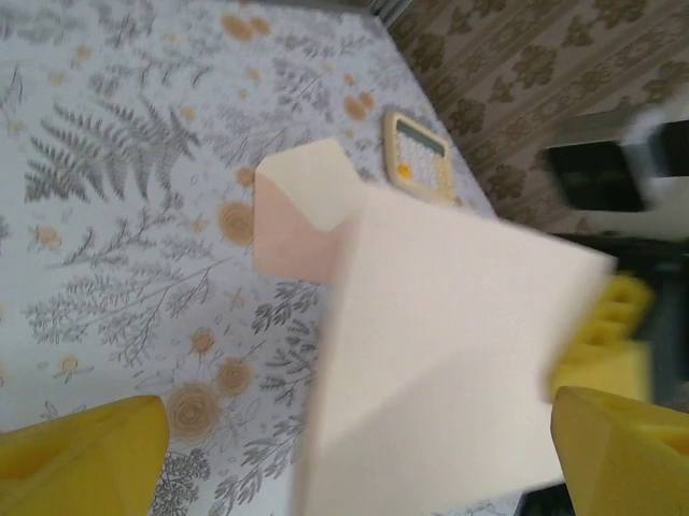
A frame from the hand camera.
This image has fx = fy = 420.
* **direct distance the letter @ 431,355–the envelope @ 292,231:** 32 centimetres
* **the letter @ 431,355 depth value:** 13 centimetres
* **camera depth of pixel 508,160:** 75 centimetres
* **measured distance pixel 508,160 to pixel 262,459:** 65 centimetres
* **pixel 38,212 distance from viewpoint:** 30 centimetres
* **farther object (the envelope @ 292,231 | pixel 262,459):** the envelope @ 292,231
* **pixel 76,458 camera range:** 7 centimetres
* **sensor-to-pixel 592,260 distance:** 18 centimetres
